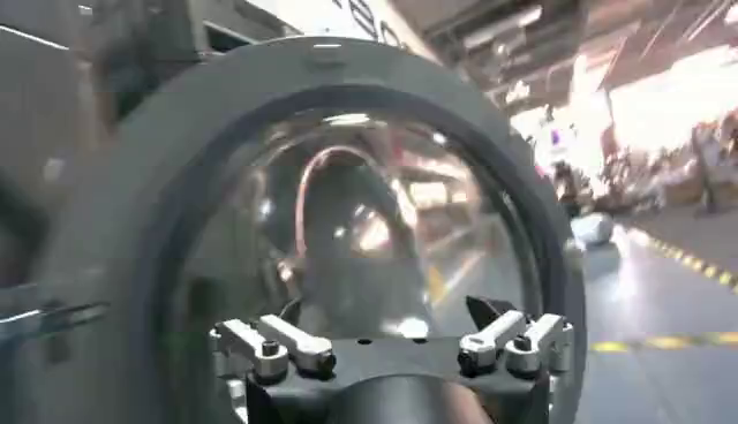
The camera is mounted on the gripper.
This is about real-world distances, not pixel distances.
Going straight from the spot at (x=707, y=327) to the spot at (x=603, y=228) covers 2.3 meters.
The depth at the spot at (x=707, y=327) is 1.3 meters.
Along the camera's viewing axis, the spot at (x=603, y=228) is 3.4 meters out.
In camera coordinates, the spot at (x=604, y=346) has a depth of 1.4 meters.
